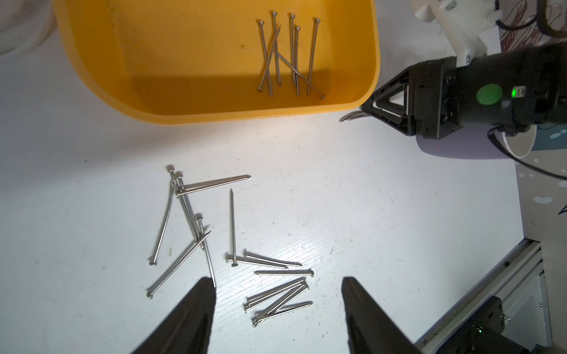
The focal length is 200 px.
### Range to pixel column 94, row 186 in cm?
around 17 centimetres

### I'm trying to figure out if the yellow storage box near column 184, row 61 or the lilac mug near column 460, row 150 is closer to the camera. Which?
the yellow storage box

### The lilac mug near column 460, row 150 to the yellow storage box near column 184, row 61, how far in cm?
around 35 centimetres

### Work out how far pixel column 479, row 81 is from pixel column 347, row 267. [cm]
around 23 centimetres

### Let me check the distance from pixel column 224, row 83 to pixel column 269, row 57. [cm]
around 6 centimetres

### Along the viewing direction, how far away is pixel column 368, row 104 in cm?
around 24 centimetres

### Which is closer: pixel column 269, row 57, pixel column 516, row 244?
pixel column 269, row 57

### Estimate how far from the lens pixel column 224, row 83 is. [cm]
around 20 centimetres

